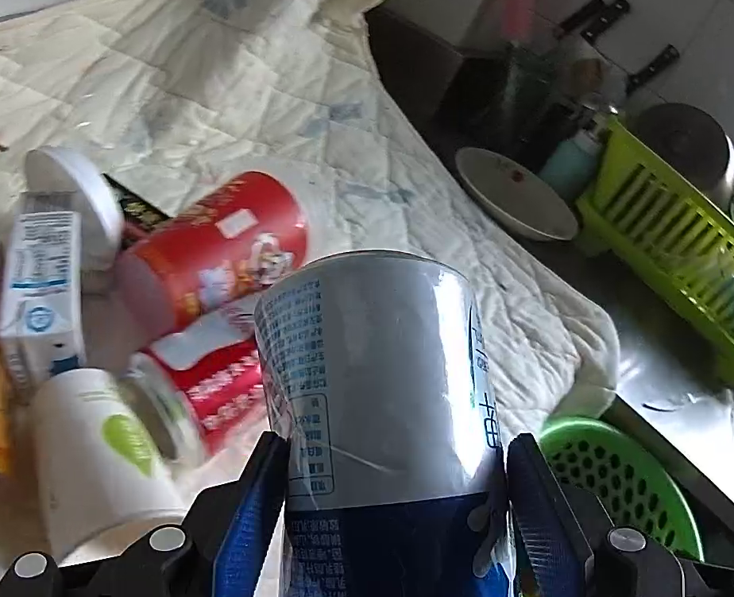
### Distance of the green basket at pixel (623, 465) from the lens? Round it. Tell me briefly.
The green basket at pixel (623, 465) sits about 45 cm away.

### Distance of the white cup at pixel (101, 456) from the lens? Round it. Tell me briefly.
The white cup at pixel (101, 456) sits about 16 cm away.

### Distance of the surface at (364, 318) from the lens? Round it. Tell me briefly.
The surface at (364, 318) sits about 11 cm away.

### Distance of the red cola can at pixel (219, 393) from the lens? Round it. Tell me briefly.
The red cola can at pixel (219, 393) sits about 21 cm away.

### Distance of the red tub at pixel (219, 250) from the lens? Round it. Tell me briefly.
The red tub at pixel (219, 250) sits about 26 cm away.

### Distance of the quilt at pixel (155, 68) from the lens? Round it. Tell me briefly.
The quilt at pixel (155, 68) sits about 40 cm away.

### Measure how far the red cola can at pixel (219, 393) and the milk carton at pixel (41, 290) are from each other. Round it. Tell me briefly.
Roughly 10 cm.

### The milk carton at pixel (41, 290) is how far from the camera? Round it. Tell me briefly.
Maybe 20 cm.

